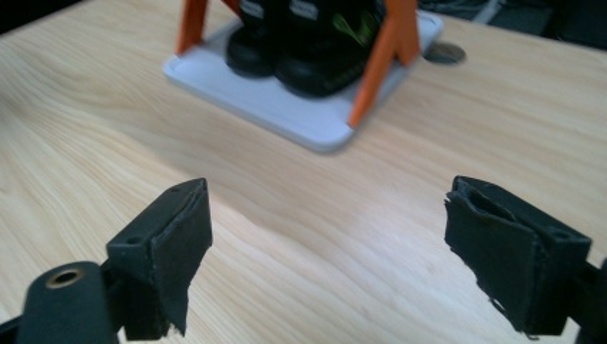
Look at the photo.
Give me the range from the camera to point <587, 207>. (Unit: centimetres) Use a full sentence.
Looking through the camera, point <587, 207> is about 22.5 cm away.
I need to know which is nearer the camera, point <318, 29> or point <285, 301>. Use a full sentence.
Comparing point <318, 29> with point <285, 301>, the nearer to the camera is point <285, 301>.
Which is farther out, point <407, 306> or point <96, 62>? Use a full sentence.
From the camera's viewpoint, the farther of point <407, 306> and point <96, 62> is point <96, 62>.
How far back from the lens is point <90, 27>? (Unit: centimetres) Use a full sentence.
As far as I can tell, point <90, 27> is 46.1 cm from the camera.
If I'm looking through this camera, how far away is point <461, 46>? (Unit: centimetres) Use a full sentence.
Point <461, 46> has a depth from the camera of 36.1 cm.
Distance between point <318, 29> and point <285, 301> please
(Unit: centimetres) Use a full sentence.
The segment joining point <318, 29> and point <285, 301> has a length of 22.5 cm.
